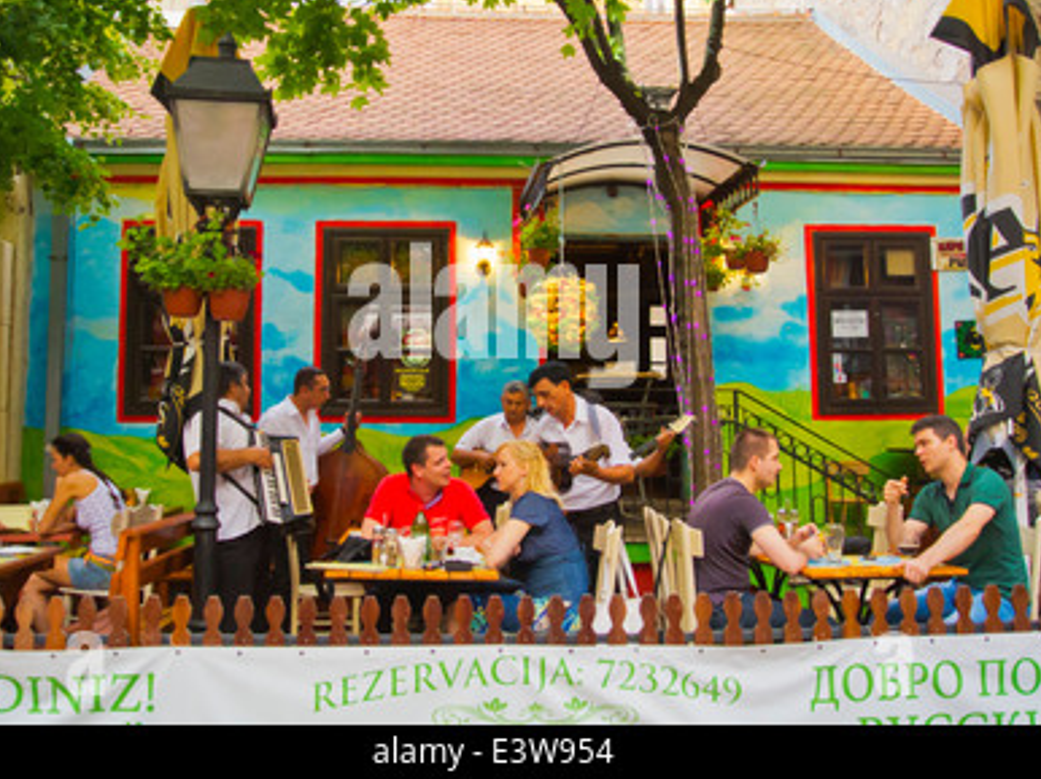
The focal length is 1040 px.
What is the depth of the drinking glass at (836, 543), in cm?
611.3
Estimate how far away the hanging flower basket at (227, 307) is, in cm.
539.5
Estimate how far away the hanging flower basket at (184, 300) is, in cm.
550.4
